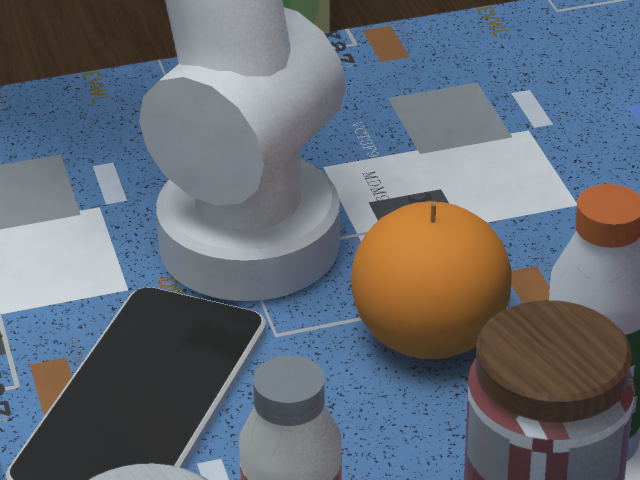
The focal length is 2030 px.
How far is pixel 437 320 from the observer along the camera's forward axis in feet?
3.244

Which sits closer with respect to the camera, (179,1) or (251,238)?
(179,1)

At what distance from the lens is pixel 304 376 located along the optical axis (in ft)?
2.796

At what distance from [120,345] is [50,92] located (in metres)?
0.253

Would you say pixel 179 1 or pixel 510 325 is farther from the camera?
pixel 179 1

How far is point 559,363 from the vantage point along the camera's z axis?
2.679 feet

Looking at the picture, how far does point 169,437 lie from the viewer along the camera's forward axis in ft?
3.207

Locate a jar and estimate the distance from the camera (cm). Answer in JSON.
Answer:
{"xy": [549, 396], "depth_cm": 80.2}

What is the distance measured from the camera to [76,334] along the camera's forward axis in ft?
3.451

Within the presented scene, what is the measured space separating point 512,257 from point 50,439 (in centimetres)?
27.7

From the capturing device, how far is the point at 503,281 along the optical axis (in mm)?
1004

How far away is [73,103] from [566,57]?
30.4 centimetres

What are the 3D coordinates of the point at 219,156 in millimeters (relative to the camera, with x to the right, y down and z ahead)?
(-50, -42, 1020)

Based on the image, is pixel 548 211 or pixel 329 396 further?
pixel 548 211

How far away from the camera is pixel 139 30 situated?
9.816 feet

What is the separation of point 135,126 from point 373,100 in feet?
0.471

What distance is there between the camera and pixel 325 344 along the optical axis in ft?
3.423

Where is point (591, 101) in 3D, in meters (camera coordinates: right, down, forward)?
(0.163, -0.083, 1.217)
